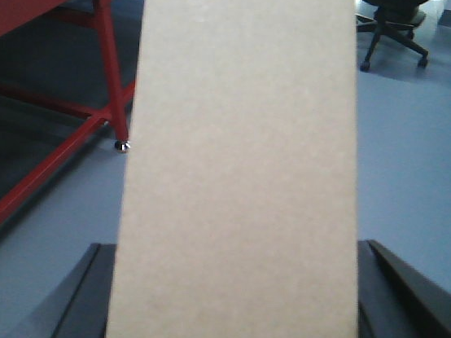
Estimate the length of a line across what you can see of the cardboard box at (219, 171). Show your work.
Actual span ≈ 4.6 cm
Edges: (125, 171), (356, 171)
Span in pixels = 356 - 125 = 231 px
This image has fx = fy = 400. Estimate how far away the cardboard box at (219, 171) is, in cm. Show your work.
Distance = focal length × actual span / span in pixels = 400 × 4.6 / 231 = 8.0 cm
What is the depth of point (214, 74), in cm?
8.5
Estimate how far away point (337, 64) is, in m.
0.086
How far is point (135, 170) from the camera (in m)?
0.081
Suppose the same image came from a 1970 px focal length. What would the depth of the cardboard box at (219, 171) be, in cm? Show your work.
Distance = focal length × actual span / span in pixels = 1970 × 4.6 / 231 = 39.2 cm
